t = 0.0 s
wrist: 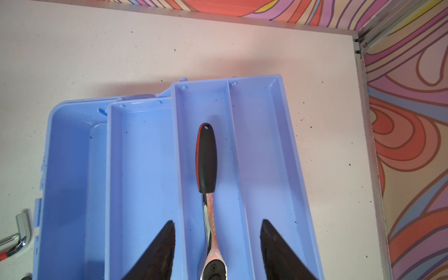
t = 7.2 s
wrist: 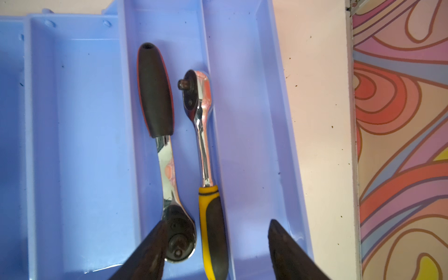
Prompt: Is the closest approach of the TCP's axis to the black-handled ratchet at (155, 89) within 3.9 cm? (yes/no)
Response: no

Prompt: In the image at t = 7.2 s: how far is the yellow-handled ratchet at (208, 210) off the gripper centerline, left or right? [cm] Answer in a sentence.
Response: My estimate is 0.3 cm to the left.

